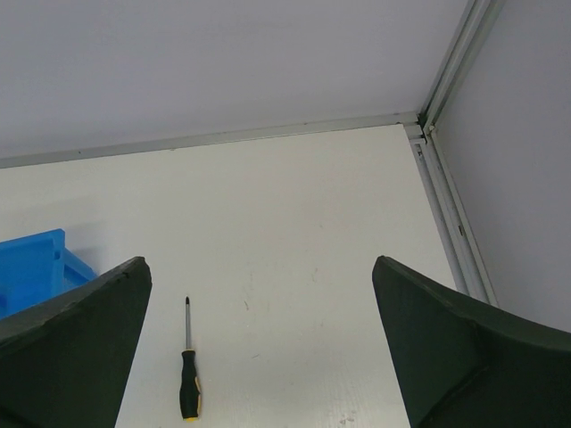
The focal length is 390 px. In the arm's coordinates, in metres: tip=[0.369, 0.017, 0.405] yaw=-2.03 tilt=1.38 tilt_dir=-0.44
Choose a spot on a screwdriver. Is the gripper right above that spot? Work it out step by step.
Screwdriver: pixel (190, 394)
Spot straight below the gripper: (283, 376)
Offset right in the image ≈ -0.114 m
Offset up in the image ≈ -0.022 m
Image right, in the arm's axes = (cos(yaw), sin(yaw)) = (cos(-2.03), sin(-2.03)) = (-0.443, -0.896)
Image up, in the arm's axes = (-sin(yaw), cos(yaw)) = (0.896, -0.443)
Move = offset right × image right + offset up × image up = -0.114 × (-0.443, -0.896) + (-0.022) × (0.896, -0.443) = (0.031, 0.112) m
Target = tip + move = (0.369, 0.017) + (0.031, 0.112) = (0.400, 0.129) m
Distance to move = √(0.031² + 0.112²) = 0.116 m
Lined up (within 0.02 m)? 0.116 ≥ 0.02, so no
